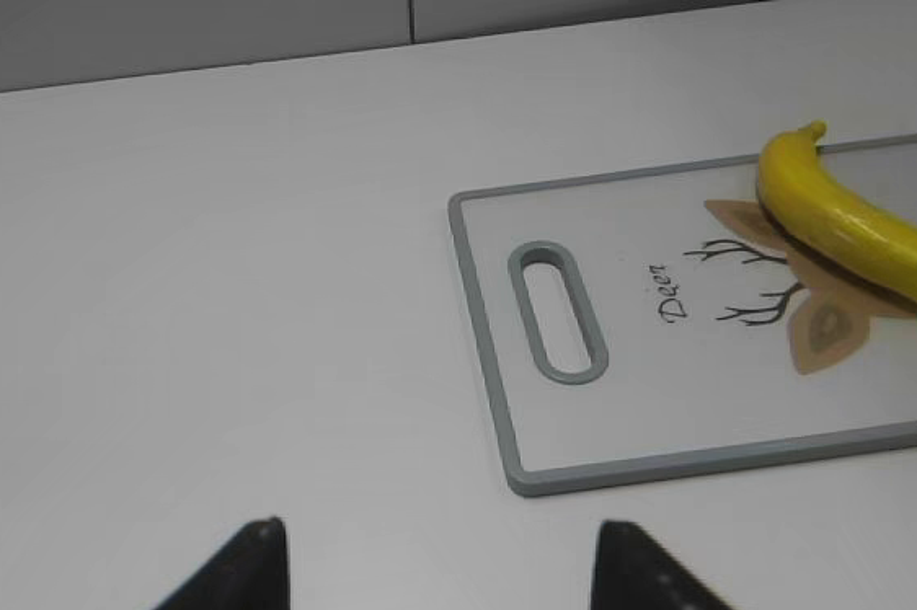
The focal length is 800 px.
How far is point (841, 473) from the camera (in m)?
0.384
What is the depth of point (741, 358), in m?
0.423
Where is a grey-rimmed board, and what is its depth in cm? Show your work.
Location: (736, 354)
Edges: (476, 347), (884, 294)
Apparent size = √((884 − 476)² + (347 − 294)²) = 411 px
Real size ≈ 22.6 cm
Distance from the camera = focal length × real size / apparent size = 800 × 22.6 / 411 = 44.0 cm
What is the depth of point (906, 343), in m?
0.422
